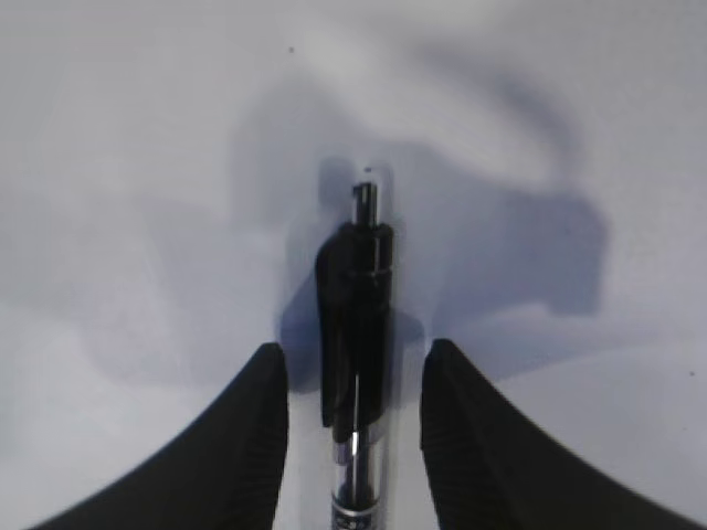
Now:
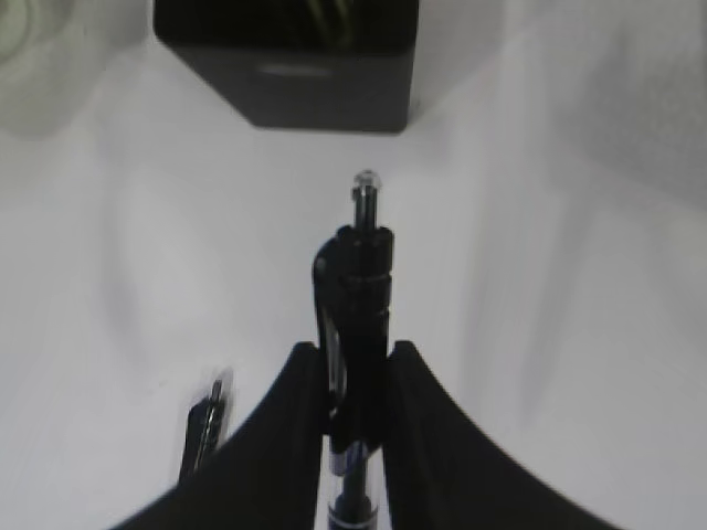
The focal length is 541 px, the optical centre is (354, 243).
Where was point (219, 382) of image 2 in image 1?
out of view
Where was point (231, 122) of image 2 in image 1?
out of view
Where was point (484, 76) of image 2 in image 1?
out of view
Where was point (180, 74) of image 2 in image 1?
out of view
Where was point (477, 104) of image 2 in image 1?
out of view
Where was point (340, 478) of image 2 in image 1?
moved
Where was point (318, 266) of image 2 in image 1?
moved
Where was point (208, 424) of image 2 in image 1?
out of view
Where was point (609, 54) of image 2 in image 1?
out of view
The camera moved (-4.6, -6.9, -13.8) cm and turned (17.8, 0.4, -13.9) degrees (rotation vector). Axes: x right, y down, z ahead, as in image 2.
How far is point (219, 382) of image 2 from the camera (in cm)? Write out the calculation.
Match in image 1: out of view, so can't triangulate
Estimated depth ≈ 25.6 cm
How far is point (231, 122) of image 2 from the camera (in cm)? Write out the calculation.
Match in image 1: out of view, so can't triangulate
Estimated depth ≈ 25.5 cm
